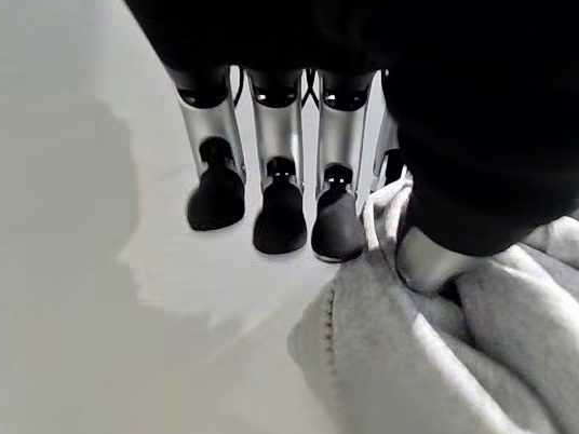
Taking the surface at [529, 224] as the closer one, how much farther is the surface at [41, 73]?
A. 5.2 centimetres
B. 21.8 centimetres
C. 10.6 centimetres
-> B. 21.8 centimetres
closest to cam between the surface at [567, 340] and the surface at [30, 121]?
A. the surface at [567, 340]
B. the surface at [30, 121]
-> A. the surface at [567, 340]
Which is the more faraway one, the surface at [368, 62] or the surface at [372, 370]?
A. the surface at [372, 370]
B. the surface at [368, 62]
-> A. the surface at [372, 370]
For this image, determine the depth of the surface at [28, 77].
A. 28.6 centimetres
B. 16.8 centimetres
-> A. 28.6 centimetres
